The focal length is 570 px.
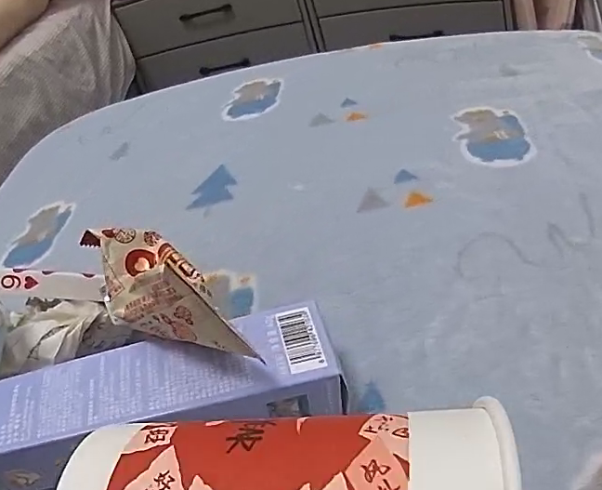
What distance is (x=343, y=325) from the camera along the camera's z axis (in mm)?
268

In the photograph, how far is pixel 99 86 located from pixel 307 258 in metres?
1.059

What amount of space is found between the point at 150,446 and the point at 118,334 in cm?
19.3

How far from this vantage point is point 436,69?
1.633 ft

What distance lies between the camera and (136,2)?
1291mm

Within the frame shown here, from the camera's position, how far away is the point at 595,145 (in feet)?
1.175

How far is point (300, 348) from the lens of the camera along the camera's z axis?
0.219 metres

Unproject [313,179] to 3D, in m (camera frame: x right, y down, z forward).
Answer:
(0.009, -0.044, 0.380)

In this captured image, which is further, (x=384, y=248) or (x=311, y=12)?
(x=311, y=12)

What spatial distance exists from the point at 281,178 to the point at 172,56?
3.711 ft

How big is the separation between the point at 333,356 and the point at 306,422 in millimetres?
117

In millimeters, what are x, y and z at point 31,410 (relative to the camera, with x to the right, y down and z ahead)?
(-111, 64, 208)

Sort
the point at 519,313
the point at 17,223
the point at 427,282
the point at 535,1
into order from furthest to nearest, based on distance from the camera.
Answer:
1. the point at 535,1
2. the point at 17,223
3. the point at 427,282
4. the point at 519,313

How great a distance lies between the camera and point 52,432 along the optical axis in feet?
0.651

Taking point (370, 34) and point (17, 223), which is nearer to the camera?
point (17, 223)

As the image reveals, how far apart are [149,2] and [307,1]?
1.241ft

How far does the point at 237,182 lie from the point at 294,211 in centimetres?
6.5

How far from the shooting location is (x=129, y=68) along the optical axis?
1.329 metres

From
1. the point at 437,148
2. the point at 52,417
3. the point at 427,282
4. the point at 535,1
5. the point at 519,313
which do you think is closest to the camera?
the point at 52,417

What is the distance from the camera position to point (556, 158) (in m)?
0.351

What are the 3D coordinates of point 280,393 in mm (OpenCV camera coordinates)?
(-8, 55, 207)

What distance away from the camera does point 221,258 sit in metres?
0.332
